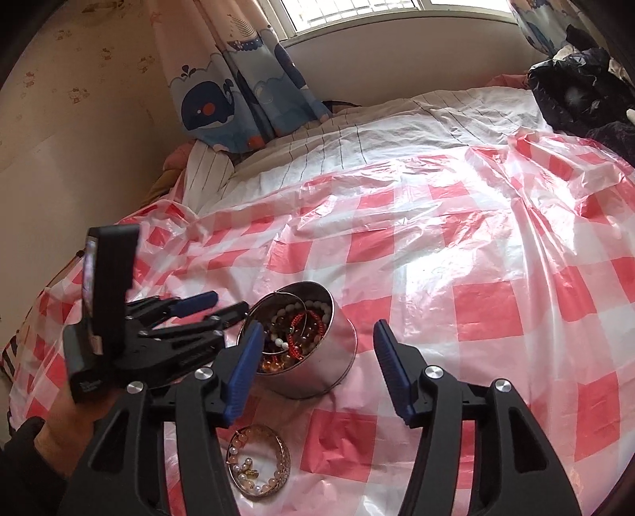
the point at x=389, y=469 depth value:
11 cm.
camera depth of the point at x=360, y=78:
74 cm.
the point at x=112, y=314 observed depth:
10 cm.
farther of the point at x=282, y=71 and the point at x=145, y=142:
The point at x=145, y=142.
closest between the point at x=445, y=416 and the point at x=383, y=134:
The point at x=445, y=416.
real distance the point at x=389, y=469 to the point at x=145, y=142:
142 cm.
